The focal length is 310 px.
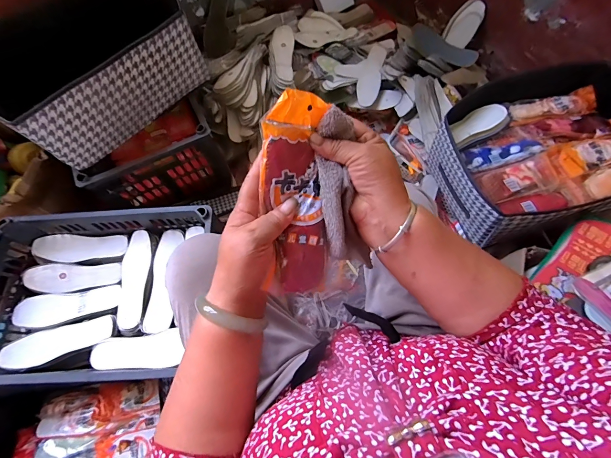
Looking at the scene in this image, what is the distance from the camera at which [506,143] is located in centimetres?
74.8

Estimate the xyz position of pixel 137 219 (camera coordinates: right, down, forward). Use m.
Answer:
(-0.393, -0.022, 0.722)

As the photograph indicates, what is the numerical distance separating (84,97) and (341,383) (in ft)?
2.38

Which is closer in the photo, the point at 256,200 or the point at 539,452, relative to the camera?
the point at 539,452

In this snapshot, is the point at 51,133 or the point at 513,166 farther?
the point at 513,166

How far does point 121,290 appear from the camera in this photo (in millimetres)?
709

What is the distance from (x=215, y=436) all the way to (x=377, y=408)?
152 mm

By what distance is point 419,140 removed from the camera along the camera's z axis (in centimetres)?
92.4

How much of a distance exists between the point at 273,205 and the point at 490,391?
0.23 meters

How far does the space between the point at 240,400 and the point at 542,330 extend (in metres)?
0.28

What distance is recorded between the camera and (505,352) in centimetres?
28.4

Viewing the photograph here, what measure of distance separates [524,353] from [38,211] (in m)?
1.01

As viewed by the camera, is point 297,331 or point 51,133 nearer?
point 297,331

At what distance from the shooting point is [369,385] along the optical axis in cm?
24.6

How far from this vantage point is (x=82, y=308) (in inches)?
27.62

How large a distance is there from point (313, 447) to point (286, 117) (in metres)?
0.27

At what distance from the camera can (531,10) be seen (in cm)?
93.8

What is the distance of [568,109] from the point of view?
0.76 m

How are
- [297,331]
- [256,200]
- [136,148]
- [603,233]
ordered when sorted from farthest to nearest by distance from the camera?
1. [136,148]
2. [603,233]
3. [297,331]
4. [256,200]

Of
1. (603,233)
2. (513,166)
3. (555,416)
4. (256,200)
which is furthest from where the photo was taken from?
(513,166)

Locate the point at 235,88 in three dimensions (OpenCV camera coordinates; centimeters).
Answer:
(-20.4, -40.9, 90.3)

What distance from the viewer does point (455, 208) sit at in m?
0.78

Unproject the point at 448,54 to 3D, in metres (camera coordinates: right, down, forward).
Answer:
(0.499, -0.610, 1.079)
